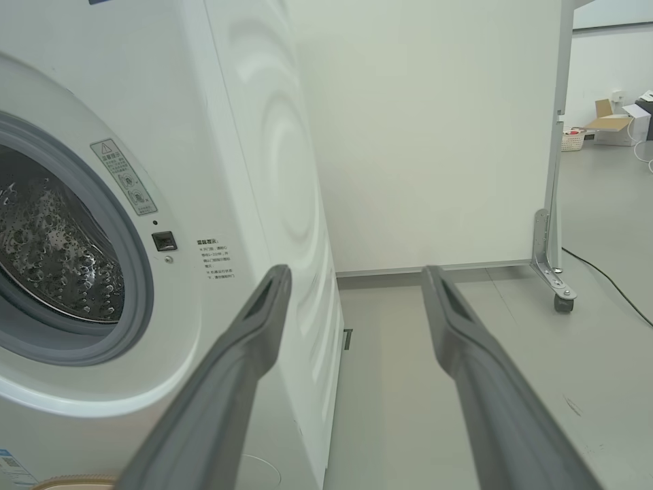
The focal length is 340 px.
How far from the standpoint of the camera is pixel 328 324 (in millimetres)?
685

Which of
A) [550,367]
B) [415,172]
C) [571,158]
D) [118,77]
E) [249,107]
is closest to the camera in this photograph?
[118,77]

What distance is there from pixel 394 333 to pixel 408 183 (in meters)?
0.39

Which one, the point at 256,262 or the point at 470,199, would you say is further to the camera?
the point at 470,199

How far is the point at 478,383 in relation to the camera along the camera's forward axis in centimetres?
7.0

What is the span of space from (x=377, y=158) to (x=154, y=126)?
23.96 inches

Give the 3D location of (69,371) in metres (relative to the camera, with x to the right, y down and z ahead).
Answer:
(-0.359, 0.176, 0.459)

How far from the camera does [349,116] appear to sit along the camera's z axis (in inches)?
31.58

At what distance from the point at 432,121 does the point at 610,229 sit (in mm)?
906

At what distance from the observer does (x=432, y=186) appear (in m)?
0.84

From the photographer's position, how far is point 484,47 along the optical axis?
2.257ft

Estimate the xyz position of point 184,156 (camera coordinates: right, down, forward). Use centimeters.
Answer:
(-12.6, -7.9, 30.9)

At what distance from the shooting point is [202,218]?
331 millimetres

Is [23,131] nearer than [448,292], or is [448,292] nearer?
[448,292]

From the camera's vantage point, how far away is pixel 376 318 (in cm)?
91.7

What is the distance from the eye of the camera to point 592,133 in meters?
2.42

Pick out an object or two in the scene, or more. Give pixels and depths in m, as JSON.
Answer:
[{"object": "white panel", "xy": [439, 136], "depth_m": 0.786}, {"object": "machine", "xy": [247, 136], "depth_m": 0.371}]

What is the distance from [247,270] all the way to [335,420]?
0.44 m
